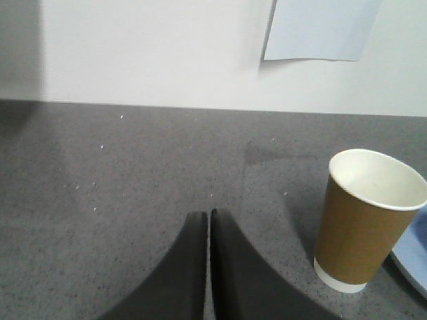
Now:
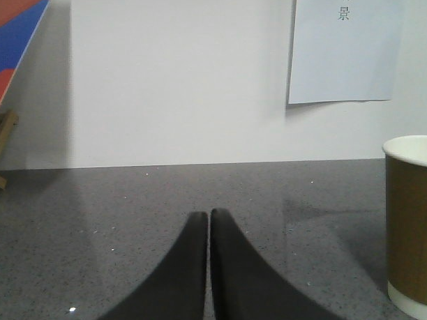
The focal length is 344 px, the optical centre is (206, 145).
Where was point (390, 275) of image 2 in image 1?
[316, 252]
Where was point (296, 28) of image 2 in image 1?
out of view
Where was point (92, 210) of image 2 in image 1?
[72, 160]
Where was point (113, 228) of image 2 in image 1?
[93, 184]
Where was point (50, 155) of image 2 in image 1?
[22, 88]
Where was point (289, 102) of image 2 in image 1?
[265, 58]
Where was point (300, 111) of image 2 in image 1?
[273, 65]
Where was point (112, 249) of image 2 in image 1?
[94, 209]
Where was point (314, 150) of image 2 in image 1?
[281, 101]
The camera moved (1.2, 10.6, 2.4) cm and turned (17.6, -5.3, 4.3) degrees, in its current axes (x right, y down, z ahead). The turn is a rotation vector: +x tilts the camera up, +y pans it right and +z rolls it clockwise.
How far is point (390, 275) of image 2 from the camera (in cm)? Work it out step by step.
Match in image 1: (316, 252)
Lens distortion: small
Corrected for the turn = (316, 252) rotated by (-17.6, 5.3, -4.3) degrees = (388, 380)
Disparity in y = 380 - 275 = 105 px
Pixels from centre = 380 - 145 = 235 px
Depth = (focal length × move down - pixels from centre × move ahead) / disparity = (344 × 10.6 - 235 × 2.4) / 105 = (3646.4 - 564) / 105 = 3082.4 / 105 = 29.4 cm
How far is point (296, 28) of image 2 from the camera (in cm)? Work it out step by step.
Match in image 1: out of view, so can't triangulate
Depth ≈ 62.3 cm
